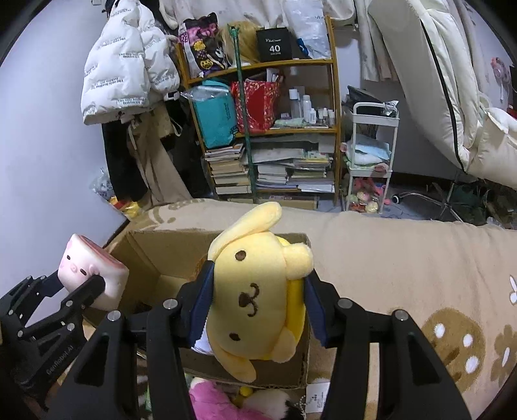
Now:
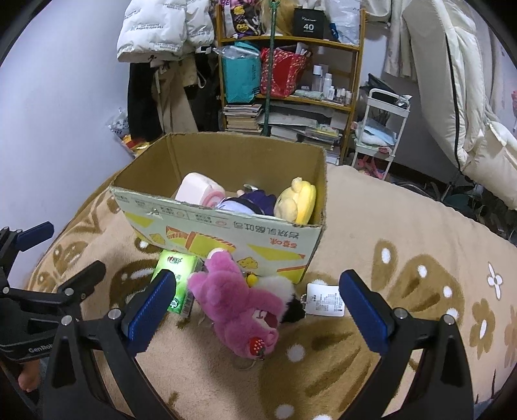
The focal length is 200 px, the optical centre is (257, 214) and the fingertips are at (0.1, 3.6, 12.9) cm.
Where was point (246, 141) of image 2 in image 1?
[209, 239]
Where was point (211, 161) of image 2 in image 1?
[182, 256]
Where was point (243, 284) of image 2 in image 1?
[230, 413]
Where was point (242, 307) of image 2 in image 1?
out of view
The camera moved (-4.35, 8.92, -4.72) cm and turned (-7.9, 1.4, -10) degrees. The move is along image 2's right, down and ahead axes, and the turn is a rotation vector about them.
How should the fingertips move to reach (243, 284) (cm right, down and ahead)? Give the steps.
Match in image 1: (230, 413)
Lens distortion: too large to triangulate
Estimated depth ≈ 17.6 cm
Right of the camera ≈ -1.3 cm
Down from the camera ≈ 6.5 cm
From the fingertips = (right, down, depth) - fingertips = (-1.3, 6.5, 17.6) - (0.1, 3.6, 12.9) = (-1.4, 2.9, 4.7) cm
If I closed now, would that point be between the fingertips? no
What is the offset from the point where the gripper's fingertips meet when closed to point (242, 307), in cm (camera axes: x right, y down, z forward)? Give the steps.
Match in image 1: out of view, so can't triangulate
Estimated depth ≈ 16.6 cm
Right of the camera ≈ -1.4 cm
Down from the camera ≈ 8.4 cm
From the fingertips = (right, down, depth) - fingertips = (-1.4, 8.4, 16.6) - (0.1, 3.6, 12.9) = (-1.5, 4.8, 3.7) cm
If I closed now, would that point be between the fingertips? no
